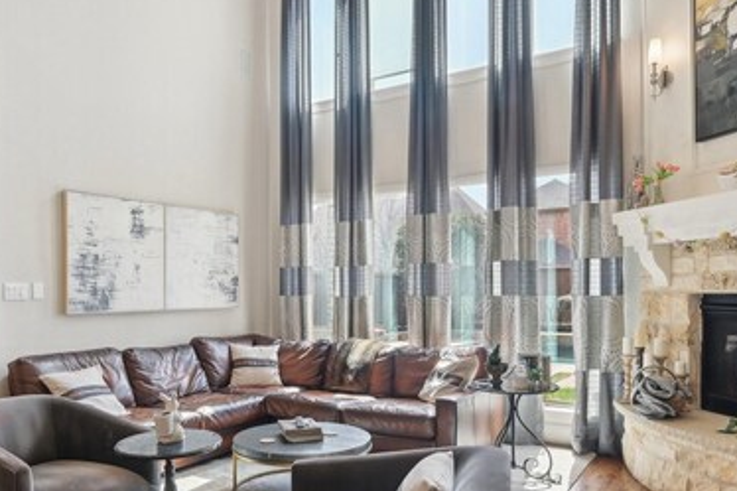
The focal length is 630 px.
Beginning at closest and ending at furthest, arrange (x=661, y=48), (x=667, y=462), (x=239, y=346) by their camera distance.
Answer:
(x=667, y=462)
(x=661, y=48)
(x=239, y=346)

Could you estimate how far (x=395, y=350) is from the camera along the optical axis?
5.03m

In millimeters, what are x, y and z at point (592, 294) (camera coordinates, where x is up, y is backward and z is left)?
(-375, -4762, -1644)

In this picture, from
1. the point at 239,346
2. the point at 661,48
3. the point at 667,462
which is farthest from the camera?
the point at 239,346

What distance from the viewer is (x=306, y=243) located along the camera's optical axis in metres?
6.02

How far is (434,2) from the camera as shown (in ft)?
18.3

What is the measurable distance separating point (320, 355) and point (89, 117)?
8.59 ft

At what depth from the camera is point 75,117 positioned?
4.62m

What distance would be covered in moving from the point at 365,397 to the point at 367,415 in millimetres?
493

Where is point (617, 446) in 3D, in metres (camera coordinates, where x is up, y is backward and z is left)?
(-1.46, -4.58, -1.79)

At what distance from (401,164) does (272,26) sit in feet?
7.13

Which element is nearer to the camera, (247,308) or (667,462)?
(667,462)

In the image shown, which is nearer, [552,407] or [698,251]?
[698,251]

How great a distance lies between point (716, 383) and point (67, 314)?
4410 mm

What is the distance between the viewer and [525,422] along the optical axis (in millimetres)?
4983

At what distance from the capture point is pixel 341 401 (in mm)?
4474

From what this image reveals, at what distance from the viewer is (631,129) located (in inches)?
187

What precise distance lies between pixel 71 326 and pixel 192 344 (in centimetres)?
103

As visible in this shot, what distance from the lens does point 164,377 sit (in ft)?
15.3

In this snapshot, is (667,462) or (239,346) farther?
(239,346)

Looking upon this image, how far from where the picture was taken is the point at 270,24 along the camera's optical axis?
21.7 feet

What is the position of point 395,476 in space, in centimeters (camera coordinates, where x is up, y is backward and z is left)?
(-80, -215, -9)

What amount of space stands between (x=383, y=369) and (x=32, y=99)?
3.22 m
